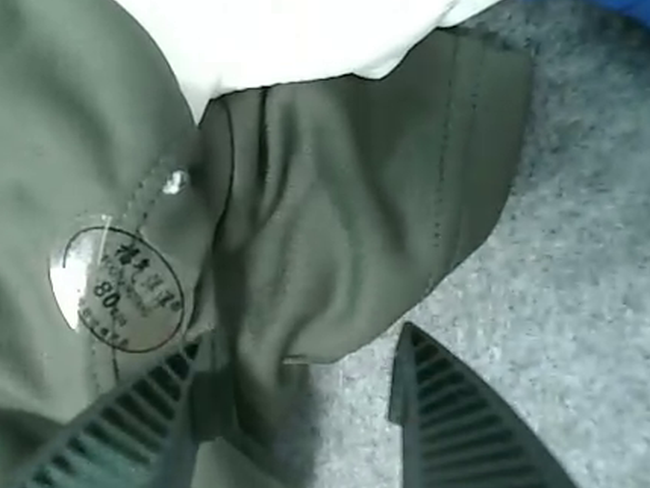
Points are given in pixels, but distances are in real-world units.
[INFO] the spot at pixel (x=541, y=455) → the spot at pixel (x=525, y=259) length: 9.3cm
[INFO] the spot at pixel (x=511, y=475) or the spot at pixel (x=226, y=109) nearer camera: The spot at pixel (x=511, y=475)
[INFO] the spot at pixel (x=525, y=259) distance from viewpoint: 18.2cm
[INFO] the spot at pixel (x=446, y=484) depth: 9.1cm
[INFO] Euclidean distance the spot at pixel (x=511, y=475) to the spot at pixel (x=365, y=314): 8.6cm
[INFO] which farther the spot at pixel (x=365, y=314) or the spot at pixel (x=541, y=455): The spot at pixel (x=365, y=314)
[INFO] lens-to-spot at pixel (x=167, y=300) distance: 14.6cm
